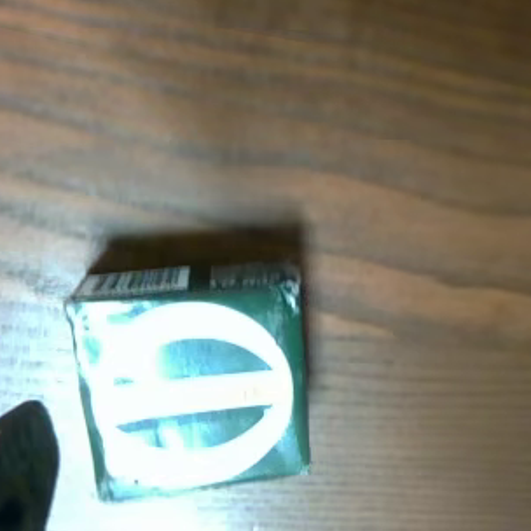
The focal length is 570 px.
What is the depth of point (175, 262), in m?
0.175
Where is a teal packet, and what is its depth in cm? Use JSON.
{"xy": [187, 332], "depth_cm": 15.0}
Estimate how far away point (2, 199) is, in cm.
16.4
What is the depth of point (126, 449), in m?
0.152
